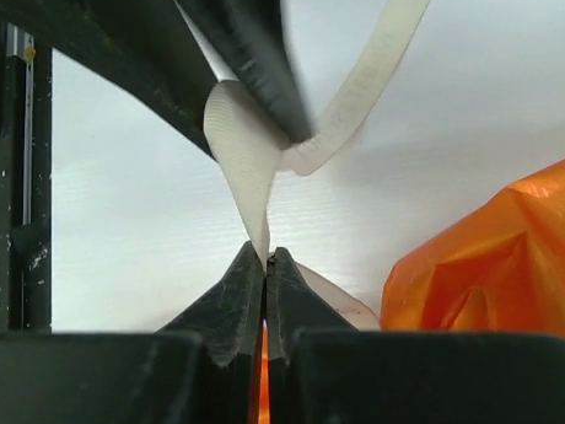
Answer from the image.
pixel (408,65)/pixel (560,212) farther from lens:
Pixel (408,65).
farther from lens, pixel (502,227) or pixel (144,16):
Pixel (502,227).
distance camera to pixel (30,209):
0.374 metres.
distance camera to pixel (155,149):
0.346 metres.
